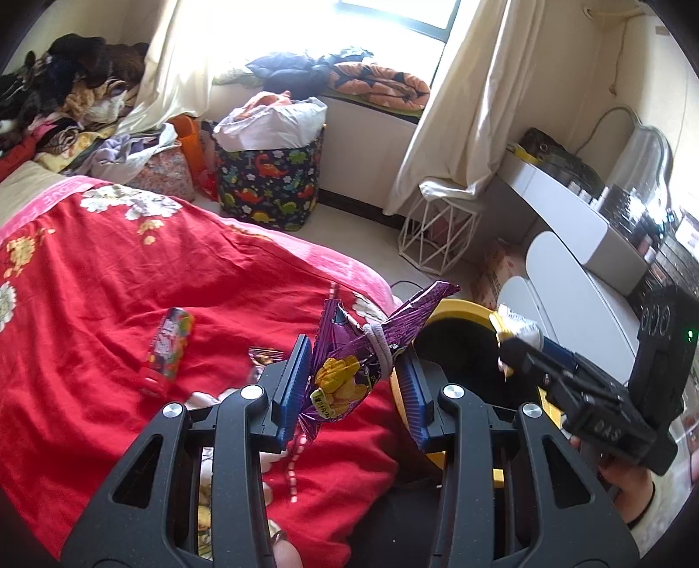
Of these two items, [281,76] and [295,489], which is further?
[281,76]

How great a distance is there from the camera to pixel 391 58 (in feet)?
3.746

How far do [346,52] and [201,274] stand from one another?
5.057 feet

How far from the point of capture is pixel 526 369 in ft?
0.402

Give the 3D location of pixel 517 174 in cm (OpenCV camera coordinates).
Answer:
(73.3, -45.5, 94.7)

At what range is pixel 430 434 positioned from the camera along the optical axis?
61 mm

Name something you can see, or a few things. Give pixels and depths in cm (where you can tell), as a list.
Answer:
- red floral bedspread (109, 271)
- crinkled purple foil snack bag (350, 372): 9.2 cm
- flat glossy candy wrapper (171, 341): 20.0 cm

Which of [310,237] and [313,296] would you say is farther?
[310,237]

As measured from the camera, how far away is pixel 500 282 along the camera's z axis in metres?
1.072

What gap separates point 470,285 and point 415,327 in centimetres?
142.0

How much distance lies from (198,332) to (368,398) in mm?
186

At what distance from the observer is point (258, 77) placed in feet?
3.762

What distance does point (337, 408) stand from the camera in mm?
93

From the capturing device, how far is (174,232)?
0.313 m

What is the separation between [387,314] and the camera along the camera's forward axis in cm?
37.6

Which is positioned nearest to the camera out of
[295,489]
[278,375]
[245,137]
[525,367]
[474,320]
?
[278,375]

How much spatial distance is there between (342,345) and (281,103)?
1.187 m

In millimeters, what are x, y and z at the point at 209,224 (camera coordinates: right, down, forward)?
(-198, -76, 341)
